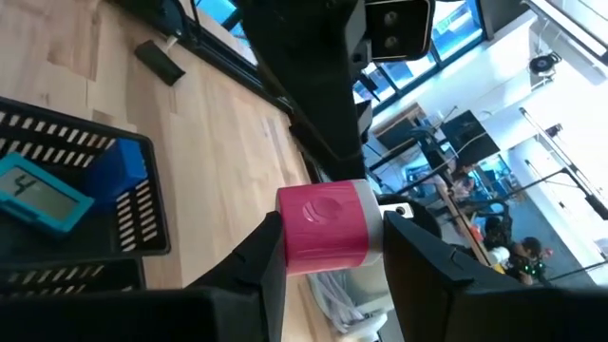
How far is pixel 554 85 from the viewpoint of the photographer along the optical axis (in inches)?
138.09

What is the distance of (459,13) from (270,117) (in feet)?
13.261

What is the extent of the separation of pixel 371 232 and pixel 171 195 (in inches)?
11.17

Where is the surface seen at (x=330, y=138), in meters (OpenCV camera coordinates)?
(0.009, -0.014, 0.134)

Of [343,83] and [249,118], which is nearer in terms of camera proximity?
[343,83]

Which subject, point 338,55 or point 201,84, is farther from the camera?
point 201,84

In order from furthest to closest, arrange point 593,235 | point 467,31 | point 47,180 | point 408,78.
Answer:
point 408,78 → point 467,31 → point 593,235 → point 47,180

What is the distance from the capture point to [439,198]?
326.7 cm

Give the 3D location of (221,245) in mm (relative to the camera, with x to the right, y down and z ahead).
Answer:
(-101, 85, 350)

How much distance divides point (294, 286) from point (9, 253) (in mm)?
297

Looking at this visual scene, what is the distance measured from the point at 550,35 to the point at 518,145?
1.256m

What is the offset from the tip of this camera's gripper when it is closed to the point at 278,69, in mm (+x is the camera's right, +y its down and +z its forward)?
(-24, -61, 21)

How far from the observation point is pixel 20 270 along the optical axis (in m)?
0.159

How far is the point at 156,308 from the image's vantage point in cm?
3.5

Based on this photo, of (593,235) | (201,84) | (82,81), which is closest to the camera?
(82,81)

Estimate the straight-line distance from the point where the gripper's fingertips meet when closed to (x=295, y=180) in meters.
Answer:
0.474

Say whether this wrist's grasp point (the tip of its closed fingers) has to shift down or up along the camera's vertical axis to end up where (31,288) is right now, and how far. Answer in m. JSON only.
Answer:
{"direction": "down", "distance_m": 0.050}

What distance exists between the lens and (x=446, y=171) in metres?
3.191

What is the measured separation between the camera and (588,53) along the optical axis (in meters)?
3.035

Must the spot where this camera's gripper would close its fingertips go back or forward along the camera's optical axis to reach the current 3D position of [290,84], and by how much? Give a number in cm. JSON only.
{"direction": "forward", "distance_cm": 2.1}

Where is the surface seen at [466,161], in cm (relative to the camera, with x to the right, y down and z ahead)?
(155.0, -8.8, 303.3)

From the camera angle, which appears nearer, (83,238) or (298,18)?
(298,18)

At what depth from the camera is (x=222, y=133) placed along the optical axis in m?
0.470

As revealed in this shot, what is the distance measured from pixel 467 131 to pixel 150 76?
126.01 inches

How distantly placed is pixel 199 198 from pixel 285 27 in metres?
0.275

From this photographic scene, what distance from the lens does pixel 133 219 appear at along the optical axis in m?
0.250

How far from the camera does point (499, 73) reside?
377.0cm
